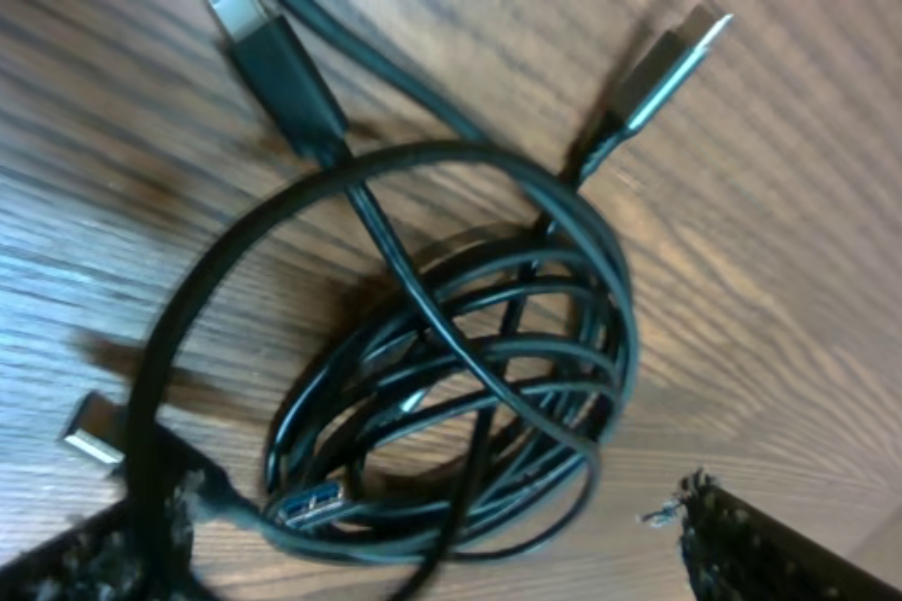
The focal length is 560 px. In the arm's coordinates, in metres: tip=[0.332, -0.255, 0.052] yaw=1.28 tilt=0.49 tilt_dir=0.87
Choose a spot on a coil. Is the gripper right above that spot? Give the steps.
Coil: pixel (482, 373)
Where the gripper would land: (327, 308)
Gap right in the image ≈ 0.029 m
Gap up in the image ≈ -0.010 m
Image right, in the arm's axes = (cos(yaw), sin(yaw)) = (cos(1.28), sin(1.28)) = (0.287, 0.958)
Image up, in the arm's axes = (-sin(yaw), cos(yaw)) = (-0.958, 0.287)
Move = gap right × image right + gap up × image up = 0.029 × (0.287, 0.958) + (-0.010) × (-0.958, 0.287) = (0.018, 0.025) m
New position = tip + move = (0.332, -0.255) + (0.018, 0.025) = (0.350, -0.230) m
Length of the move = √(0.018² + 0.025²) = 0.031 m
Lined up (within 0.02 m)? 0.031 ≥ 0.02, so no
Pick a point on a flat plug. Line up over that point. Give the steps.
Flat plug: pixel (261, 42)
Where the gripper would land: (327, 308)
Gap right in the image ≈ -0.007 m
Gap up in the image ≈ 0.064 m
Image right, in the arm's axes = (cos(yaw), sin(yaw)) = (cos(1.28), sin(1.28)) = (0.287, 0.958)
Image up, in the arm's axes = (-sin(yaw), cos(yaw)) = (-0.958, 0.287)
Move = gap right × image right + gap up × image up = -0.007 × (0.287, 0.958) + 0.064 × (-0.958, 0.287) = (-0.063, 0.012) m
New position = tip + move = (0.332, -0.255) + (-0.063, 0.012) = (0.269, -0.243) m
Length of the move = √((-0.063)² + 0.012²) = 0.064 m
Lined up already (within 0.02 m)? 0.064 ≥ 0.02, so no
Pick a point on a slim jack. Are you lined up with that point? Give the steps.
Slim jack: pixel (667, 69)
Where the gripper would land: (327, 308)
Gap right in the image ≈ 0.085 m
Gap up in the image ≈ 0.051 m
Image right, in the arm's axes = (cos(yaw), sin(yaw)) = (cos(1.28), sin(1.28)) = (0.287, 0.958)
Image up, in the arm's axes = (-sin(yaw), cos(yaw)) = (-0.958, 0.287)
Move = gap right × image right + gap up × image up = 0.085 × (0.287, 0.958) + 0.051 × (-0.958, 0.287) = (-0.024, 0.096) m
New position = tip + move = (0.332, -0.255) + (-0.024, 0.096) = (0.308, -0.159) m
Length of the move = √((-0.024)² + 0.096²) = 0.099 m
Lined up (within 0.02 m)? 0.099 ≥ 0.02, so no
